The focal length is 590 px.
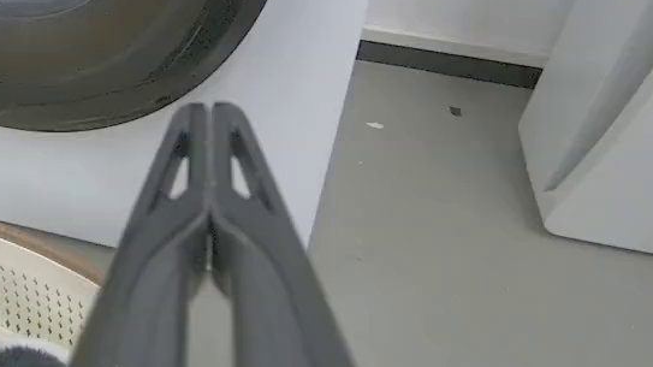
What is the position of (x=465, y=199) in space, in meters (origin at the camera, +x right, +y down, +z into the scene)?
(0.183, 0.017, 0.874)

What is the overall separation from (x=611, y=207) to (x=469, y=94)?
12.89 inches

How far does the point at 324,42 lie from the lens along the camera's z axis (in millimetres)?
451

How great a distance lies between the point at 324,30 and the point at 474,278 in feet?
1.446

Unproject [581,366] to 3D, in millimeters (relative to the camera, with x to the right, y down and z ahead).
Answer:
(262, 188, 727)

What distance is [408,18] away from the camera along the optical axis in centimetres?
98.7

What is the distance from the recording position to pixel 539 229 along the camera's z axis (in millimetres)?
859

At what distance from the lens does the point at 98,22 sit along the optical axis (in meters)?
0.429

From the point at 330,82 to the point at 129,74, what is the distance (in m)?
0.160

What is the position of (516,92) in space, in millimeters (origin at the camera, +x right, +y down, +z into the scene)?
(312, -158, 1066)

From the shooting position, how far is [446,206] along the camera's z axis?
858 millimetres

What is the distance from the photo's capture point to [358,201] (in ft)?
2.742

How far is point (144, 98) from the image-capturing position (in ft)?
1.473

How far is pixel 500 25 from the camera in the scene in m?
0.988

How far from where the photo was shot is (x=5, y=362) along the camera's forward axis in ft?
1.514

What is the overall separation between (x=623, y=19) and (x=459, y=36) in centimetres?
34.8
